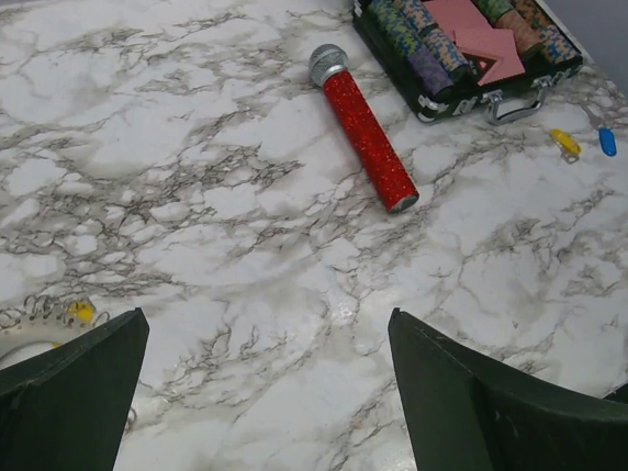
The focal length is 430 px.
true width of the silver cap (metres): 0.049
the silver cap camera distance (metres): 0.527
